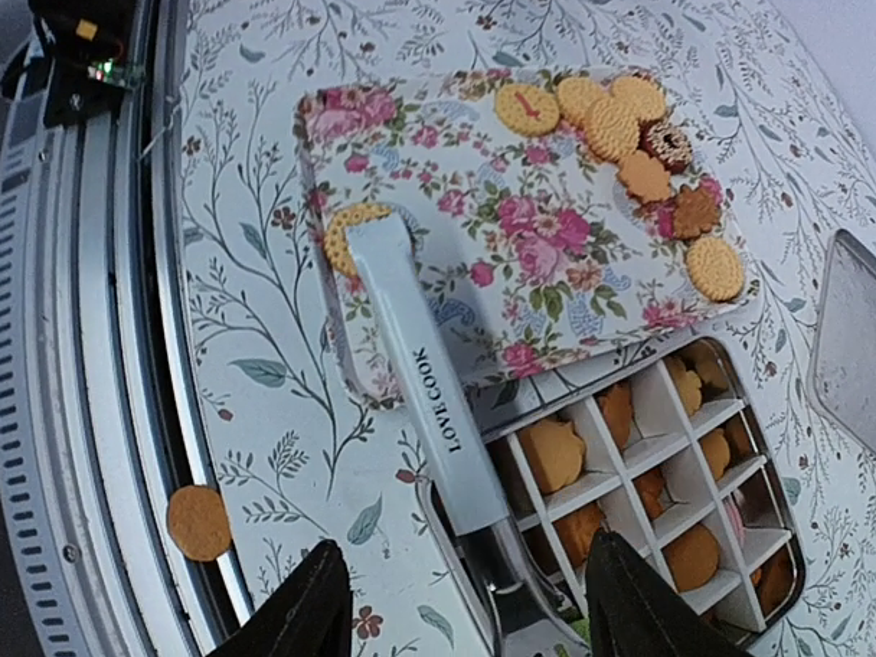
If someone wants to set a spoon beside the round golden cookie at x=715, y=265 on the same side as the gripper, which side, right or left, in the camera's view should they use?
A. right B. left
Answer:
B. left
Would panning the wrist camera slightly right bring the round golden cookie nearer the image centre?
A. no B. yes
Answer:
B. yes
